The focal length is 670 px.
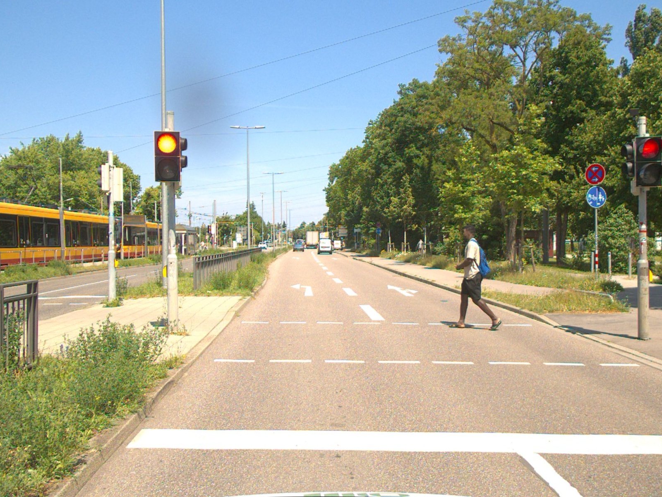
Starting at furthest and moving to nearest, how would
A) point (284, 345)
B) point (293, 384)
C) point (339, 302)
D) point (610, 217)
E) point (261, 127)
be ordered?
point (261, 127) > point (610, 217) > point (339, 302) > point (284, 345) > point (293, 384)

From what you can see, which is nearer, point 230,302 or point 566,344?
point 566,344

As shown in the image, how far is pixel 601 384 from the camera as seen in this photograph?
289 inches

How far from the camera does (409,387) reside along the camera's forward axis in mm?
7039

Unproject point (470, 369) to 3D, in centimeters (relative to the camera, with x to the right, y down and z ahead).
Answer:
(169, 140, 813)

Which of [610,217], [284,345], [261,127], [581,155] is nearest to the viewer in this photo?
[284,345]

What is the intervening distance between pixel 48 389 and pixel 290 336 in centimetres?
550

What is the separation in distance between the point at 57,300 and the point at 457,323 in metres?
11.5

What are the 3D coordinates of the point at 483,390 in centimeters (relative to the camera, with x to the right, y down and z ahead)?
(160, 141, 700)

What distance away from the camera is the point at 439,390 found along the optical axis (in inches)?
274

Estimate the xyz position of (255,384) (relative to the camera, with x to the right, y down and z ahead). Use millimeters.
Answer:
(-819, 1401, 7228)

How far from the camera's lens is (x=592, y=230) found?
3559 centimetres

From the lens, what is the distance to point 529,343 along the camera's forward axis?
10.5 m

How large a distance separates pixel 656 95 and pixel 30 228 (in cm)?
3159

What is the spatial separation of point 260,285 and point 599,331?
11.8 m

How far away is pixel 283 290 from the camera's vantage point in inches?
811

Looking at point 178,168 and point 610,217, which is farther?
point 610,217

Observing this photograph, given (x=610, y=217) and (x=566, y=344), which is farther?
(x=610, y=217)

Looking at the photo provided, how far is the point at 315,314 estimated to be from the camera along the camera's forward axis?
1393cm

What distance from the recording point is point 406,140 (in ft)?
206

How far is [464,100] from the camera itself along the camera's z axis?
35441 millimetres

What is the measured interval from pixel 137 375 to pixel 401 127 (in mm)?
57384

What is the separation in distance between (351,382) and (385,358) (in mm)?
1530
